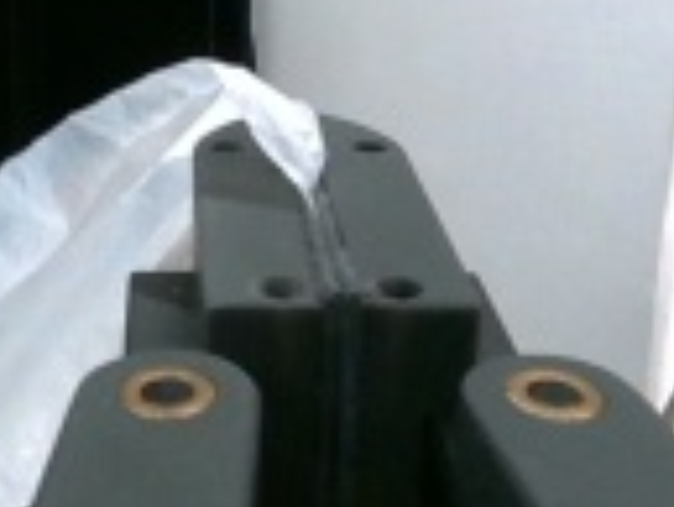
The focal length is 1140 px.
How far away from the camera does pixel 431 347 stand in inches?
3.19

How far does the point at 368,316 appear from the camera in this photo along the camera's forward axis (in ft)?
0.26

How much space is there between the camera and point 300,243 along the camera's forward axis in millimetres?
91

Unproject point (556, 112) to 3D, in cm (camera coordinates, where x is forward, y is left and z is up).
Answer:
(184.2, -34.0, 22.7)

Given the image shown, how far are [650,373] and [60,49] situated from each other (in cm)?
107.6

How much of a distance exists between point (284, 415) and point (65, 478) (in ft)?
0.07

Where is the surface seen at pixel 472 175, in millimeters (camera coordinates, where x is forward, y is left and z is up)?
(1921, -218, 133)

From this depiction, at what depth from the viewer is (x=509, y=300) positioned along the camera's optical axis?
6.476ft

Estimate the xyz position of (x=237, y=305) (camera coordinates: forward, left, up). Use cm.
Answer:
(8.0, 0.7, -0.4)

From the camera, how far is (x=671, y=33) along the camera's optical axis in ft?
5.73

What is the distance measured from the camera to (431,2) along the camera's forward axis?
1845 mm

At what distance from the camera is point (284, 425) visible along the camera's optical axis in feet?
0.27

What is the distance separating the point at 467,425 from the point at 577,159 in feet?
6.00

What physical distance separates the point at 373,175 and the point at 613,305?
187.3 centimetres

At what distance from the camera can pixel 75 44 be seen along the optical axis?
1.64 meters

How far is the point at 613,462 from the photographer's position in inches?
2.67

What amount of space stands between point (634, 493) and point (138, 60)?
1631 millimetres
